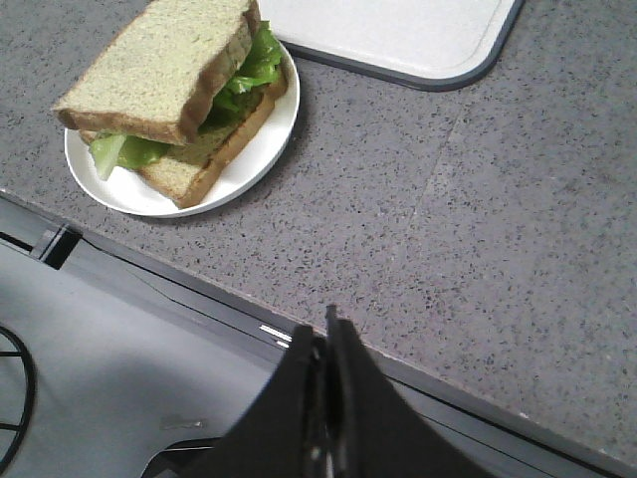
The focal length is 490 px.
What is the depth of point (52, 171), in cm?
39.2
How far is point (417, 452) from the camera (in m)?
0.065
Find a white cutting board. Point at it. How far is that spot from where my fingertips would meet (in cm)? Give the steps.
Where the fingertips would meet: at (327, 361), depth: about 11.7 cm
White cutting board: at (398, 30), depth: about 39.0 cm
Forward = object depth - fingertip depth = 39.0 - 11.7 = 27.3 cm
Right of the fingertips: about 6.3 cm
Down from the fingertips: about -18.8 cm
Total distance = sqrt(forward^2 + right^2 + down^2) = sqrt(27.3^2 + 6.3^2 + (-18.8)^2) = 33.7 cm
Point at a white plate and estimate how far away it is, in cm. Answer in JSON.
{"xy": [253, 160], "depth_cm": 35.5}
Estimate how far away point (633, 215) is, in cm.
30.1
